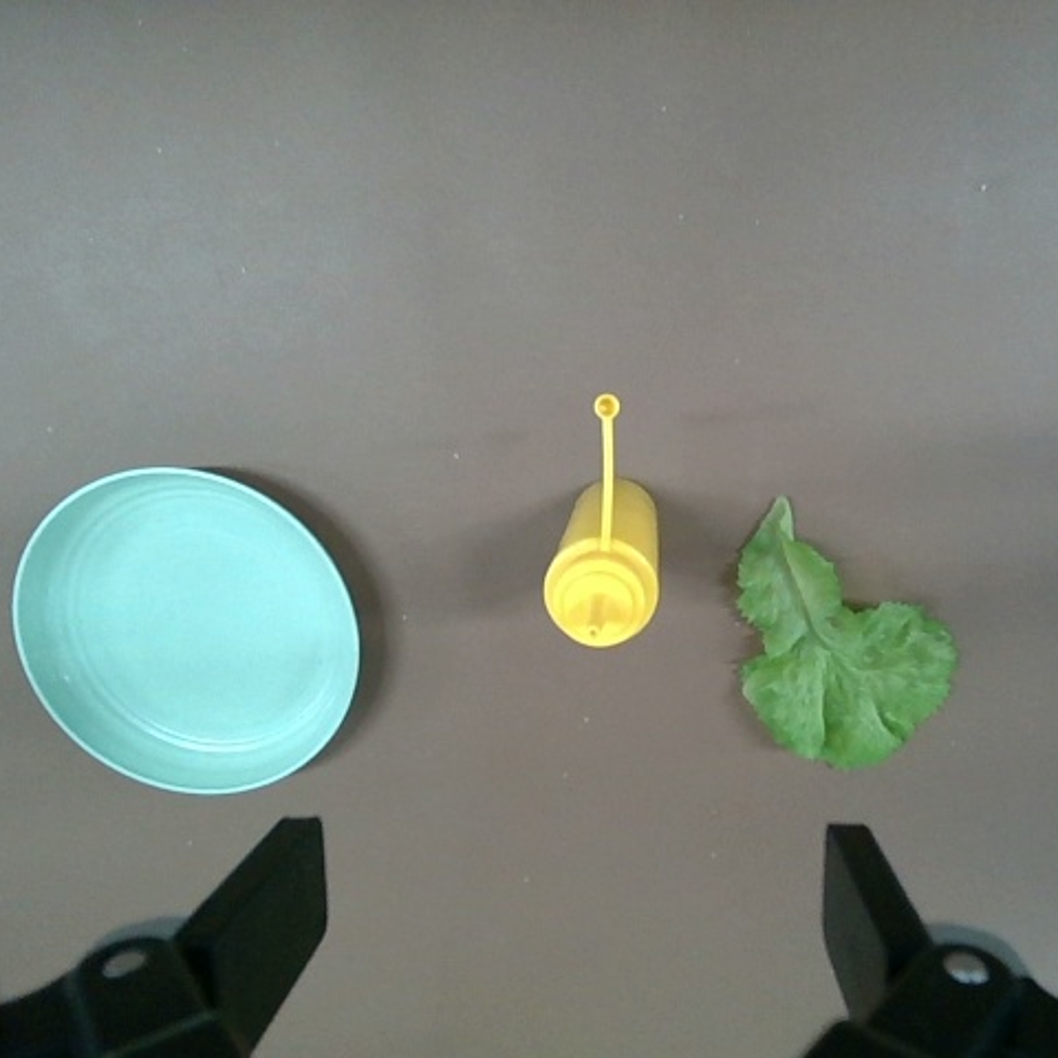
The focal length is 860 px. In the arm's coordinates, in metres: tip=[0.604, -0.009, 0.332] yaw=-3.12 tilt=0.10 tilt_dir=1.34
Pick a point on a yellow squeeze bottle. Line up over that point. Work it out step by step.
Yellow squeeze bottle: pixel (600, 583)
Going straight down, the gripper lands at: (616, 588)
Gap right in the picture ≈ -0.006 m
Gap up in the picture ≈ 0.002 m
Picture right, in the arm's axes = (cos(yaw), sin(yaw)) = (cos(-3.12), sin(-3.12)) = (-1.000, -0.022)
Picture up, in the arm's axes = (-sin(yaw), cos(yaw)) = (0.022, -1.000)
Move = gap right * picture right + gap up * picture up = -0.006 * (-1.000, -0.022) + 0.002 * (0.022, -1.000) = (0.006, -0.002) m
New position = tip + move = (0.604, -0.009) + (0.006, -0.002) = (0.610, -0.011) m
Length of the move = sqrt(0.006^2 + (-0.002)^2) = 0.006 m
Already lined up (within 0.02 m)? 0.006 < 0.02, so yes
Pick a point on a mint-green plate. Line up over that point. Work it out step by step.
Mint-green plate: pixel (188, 627)
Going straight down, the gripper lands at: (616, 588)
Gap right in the picture ≈ -0.260 m
Gap up in the picture ≈ -0.064 m
Picture right, in the arm's axes = (cos(yaw), sin(yaw)) = (cos(-3.12), sin(-3.12)) = (-1.000, -0.022)
Picture up, in the arm's axes = (-sin(yaw), cos(yaw)) = (0.022, -1.000)
Move = gap right * picture right + gap up * picture up = -0.260 * (-1.000, -0.022) + (-0.064) * (0.022, -1.000) = (0.259, 0.070) m
New position = tip + move = (0.604, -0.009) + (0.259, 0.070) = (0.863, 0.061) m
Length of the move = sqrt(0.259^2 + 0.070^2) = 0.268 m
Already lined up (within 0.02 m)? 0.268 >= 0.02, so no
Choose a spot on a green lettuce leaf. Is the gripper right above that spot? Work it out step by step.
Green lettuce leaf: pixel (845, 682)
Going straight down, the gripper lands at: (616, 588)
Gap right in the picture ≈ 0.127 m
Gap up in the picture ≈ -0.098 m
Picture right, in the arm's axes = (cos(yaw), sin(yaw)) = (cos(-3.12), sin(-3.12)) = (-1.000, -0.022)
Picture up, in the arm's axes = (-sin(yaw), cos(yaw)) = (0.022, -1.000)
Move = gap right * picture right + gap up * picture up = 0.127 * (-1.000, -0.022) + (-0.098) * (0.022, -1.000) = (-0.129, 0.095) m
New position = tip + move = (0.604, -0.009) + (-0.129, 0.095) = (0.475, 0.086) m
Length of the move = sqrt((-0.129)^2 + 0.095^2) = 0.160 m
Lined up (within 0.02 m)? 0.160 >= 0.02, so no
